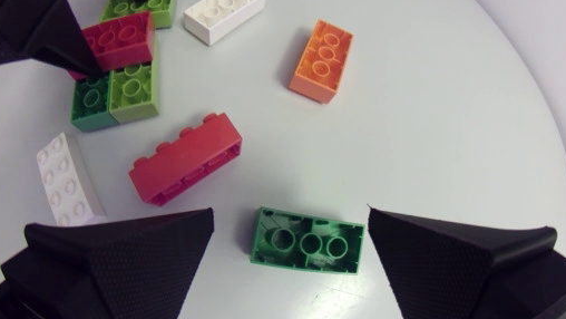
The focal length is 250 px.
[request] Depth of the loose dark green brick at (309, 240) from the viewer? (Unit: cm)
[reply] 14.2 cm.
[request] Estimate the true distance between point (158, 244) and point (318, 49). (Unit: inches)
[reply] 6.7 in.
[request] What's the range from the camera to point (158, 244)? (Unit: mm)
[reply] 68 mm.
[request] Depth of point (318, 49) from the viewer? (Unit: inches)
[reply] 7.1 in.
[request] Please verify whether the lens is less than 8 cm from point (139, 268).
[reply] Yes.
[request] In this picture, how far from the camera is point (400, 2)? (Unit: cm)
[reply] 24.8 cm.
